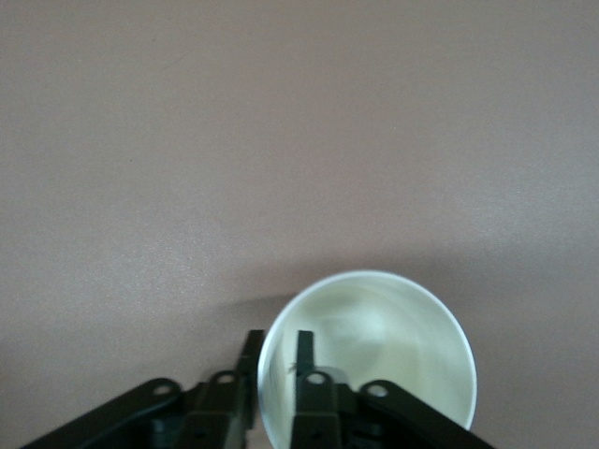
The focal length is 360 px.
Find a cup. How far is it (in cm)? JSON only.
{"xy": [379, 326], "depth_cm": 19.0}
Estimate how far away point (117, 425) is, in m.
0.10
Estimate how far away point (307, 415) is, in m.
0.09
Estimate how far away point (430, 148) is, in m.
0.22
